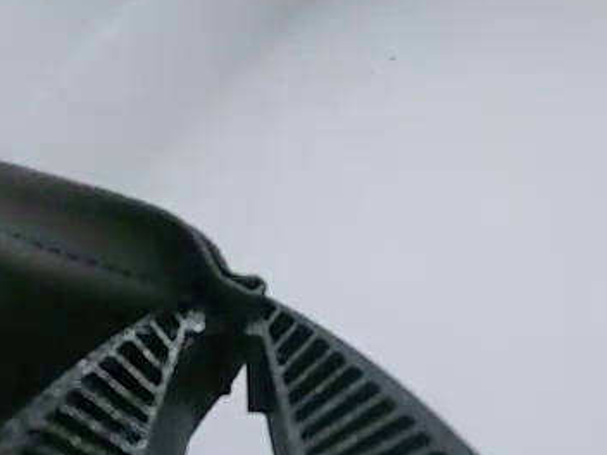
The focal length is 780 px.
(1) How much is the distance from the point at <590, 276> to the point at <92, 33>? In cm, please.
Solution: 67
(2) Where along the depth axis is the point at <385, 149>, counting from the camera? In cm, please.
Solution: 54
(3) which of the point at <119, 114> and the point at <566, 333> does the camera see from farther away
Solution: point at <119, 114>
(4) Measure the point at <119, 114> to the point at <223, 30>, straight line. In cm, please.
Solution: 15
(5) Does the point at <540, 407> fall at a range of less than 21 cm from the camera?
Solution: No.
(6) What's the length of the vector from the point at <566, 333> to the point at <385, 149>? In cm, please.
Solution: 23
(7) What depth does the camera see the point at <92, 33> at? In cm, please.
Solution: 86
